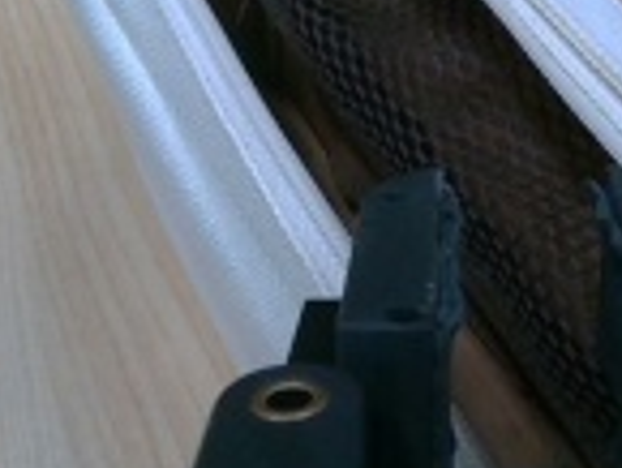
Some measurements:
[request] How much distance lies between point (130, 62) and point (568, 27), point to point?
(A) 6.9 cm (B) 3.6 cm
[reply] (A)
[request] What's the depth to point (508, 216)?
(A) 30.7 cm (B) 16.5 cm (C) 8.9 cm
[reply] (B)
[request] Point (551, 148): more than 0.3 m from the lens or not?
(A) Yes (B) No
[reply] (B)
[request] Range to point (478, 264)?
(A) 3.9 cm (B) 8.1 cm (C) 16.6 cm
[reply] (C)
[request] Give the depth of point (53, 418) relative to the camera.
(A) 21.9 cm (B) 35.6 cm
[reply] (A)
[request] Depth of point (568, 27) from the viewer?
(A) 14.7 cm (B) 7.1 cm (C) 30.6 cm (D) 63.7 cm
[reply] (A)
